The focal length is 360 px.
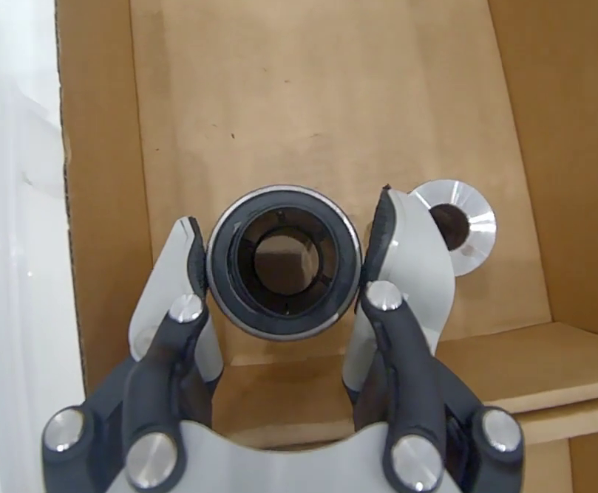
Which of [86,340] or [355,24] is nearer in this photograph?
[86,340]

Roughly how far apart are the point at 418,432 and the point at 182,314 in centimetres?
5.9

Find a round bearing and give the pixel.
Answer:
(282, 315)

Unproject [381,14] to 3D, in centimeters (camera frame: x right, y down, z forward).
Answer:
(4.5, -13.0, 18.6)

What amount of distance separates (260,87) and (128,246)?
107mm

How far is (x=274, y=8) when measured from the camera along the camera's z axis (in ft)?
0.615

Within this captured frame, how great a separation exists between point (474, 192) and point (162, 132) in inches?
6.25

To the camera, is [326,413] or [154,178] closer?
[326,413]

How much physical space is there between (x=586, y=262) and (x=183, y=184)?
0.200 metres

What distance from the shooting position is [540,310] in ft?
0.598

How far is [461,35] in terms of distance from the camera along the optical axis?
0.604 feet

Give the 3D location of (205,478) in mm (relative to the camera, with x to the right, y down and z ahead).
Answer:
(-15, 37, 58)

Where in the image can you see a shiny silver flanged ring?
[468,219]

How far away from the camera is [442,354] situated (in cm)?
16.9

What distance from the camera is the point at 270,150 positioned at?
18.7 centimetres

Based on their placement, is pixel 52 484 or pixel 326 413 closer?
pixel 52 484

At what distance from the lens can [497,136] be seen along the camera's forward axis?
0.183m

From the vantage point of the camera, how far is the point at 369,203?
0.186 m

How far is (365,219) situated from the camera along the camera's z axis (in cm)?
18.6
